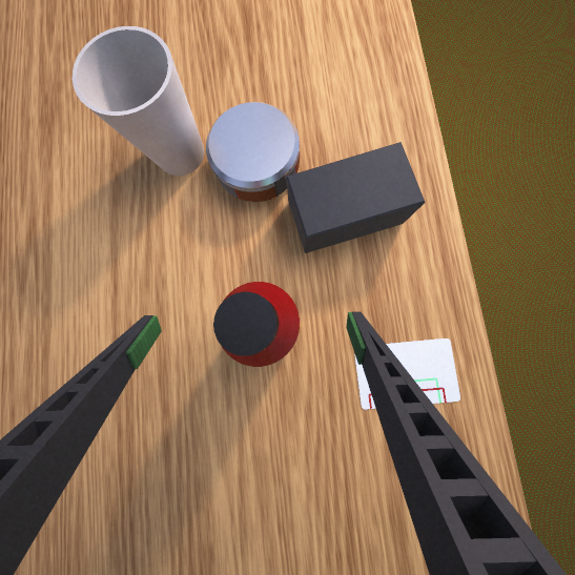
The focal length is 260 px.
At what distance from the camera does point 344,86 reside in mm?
272

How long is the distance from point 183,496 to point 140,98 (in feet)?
1.146

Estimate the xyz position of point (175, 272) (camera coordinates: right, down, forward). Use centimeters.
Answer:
(-10.9, -1.5, 25.4)

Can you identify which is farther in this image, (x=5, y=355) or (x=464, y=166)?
(x=464, y=166)

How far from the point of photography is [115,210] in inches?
10.45

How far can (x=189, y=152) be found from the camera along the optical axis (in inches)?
9.51

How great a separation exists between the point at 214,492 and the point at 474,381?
0.806 ft

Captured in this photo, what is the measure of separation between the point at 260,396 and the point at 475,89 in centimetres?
165.9

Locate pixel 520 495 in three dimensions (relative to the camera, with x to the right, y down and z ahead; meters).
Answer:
(0.193, 0.171, 0.215)

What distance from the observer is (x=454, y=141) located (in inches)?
45.83

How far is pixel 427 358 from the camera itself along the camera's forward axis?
0.231 meters

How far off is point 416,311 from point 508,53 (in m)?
1.751

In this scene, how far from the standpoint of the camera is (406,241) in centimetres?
24.7

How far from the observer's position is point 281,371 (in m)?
0.237

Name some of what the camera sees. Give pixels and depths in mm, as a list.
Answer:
- can [253, 150]: 229 mm
- card [424, 368]: 231 mm
- cup [131, 81]: 216 mm
- block [353, 197]: 205 mm
- bottle [257, 324]: 122 mm

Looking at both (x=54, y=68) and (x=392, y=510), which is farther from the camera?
(x=54, y=68)

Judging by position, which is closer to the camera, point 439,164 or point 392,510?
point 392,510

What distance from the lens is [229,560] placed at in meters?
0.219
